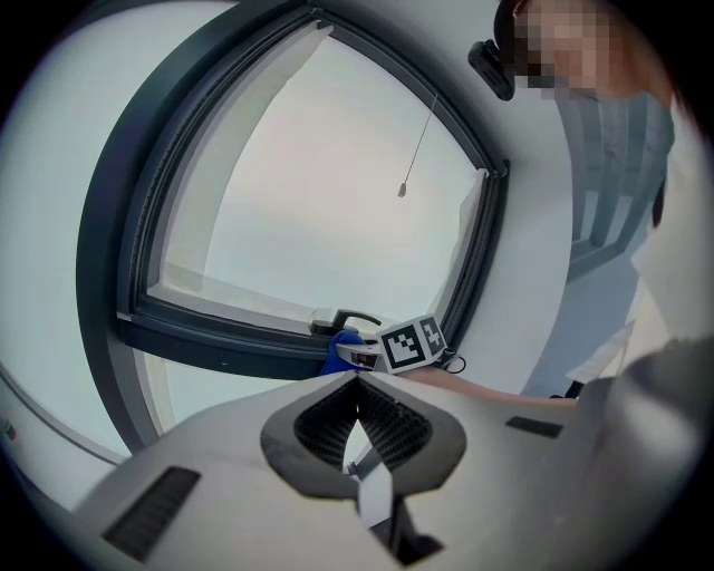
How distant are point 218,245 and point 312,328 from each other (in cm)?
24.7

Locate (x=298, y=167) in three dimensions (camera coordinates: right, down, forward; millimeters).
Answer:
(-110, -233, 280)

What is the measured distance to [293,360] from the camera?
30.1 centimetres

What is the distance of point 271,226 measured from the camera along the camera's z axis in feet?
0.955

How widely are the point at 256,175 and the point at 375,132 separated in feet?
0.957

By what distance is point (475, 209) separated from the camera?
1.717ft

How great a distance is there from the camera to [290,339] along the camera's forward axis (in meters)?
0.302

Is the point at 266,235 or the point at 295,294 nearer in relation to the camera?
the point at 266,235

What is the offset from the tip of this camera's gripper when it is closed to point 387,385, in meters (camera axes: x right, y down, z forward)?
(0.010, 0.002, -0.024)

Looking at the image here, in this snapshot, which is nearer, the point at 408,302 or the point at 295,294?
the point at 295,294

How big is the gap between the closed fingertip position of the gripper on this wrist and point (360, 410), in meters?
0.031

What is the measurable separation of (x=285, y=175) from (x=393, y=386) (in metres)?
0.363

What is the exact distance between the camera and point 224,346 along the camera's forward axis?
230 millimetres

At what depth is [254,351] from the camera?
256 millimetres

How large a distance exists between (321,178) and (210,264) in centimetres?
27.3

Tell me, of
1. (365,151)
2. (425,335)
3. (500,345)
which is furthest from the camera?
(500,345)

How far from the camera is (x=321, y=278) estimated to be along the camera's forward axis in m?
0.362

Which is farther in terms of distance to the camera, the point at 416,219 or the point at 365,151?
the point at 416,219

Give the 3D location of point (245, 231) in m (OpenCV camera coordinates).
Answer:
(-0.201, -0.104, 0.272)

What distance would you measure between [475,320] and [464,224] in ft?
1.123

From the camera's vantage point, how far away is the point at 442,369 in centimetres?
21.1

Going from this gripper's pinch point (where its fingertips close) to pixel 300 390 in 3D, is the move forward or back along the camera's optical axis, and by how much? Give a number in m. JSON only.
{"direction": "back", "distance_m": 0.029}

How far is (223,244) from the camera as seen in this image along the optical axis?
0.849 ft

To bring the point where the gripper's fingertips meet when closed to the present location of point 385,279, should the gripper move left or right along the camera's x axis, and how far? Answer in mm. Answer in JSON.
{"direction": "right", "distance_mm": 71}

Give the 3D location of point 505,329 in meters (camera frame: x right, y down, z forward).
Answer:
(0.465, 0.130, 0.412)

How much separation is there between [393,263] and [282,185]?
31.3 centimetres

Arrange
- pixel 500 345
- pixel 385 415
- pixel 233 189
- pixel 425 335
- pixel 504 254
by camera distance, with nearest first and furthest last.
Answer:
pixel 385 415
pixel 425 335
pixel 233 189
pixel 500 345
pixel 504 254
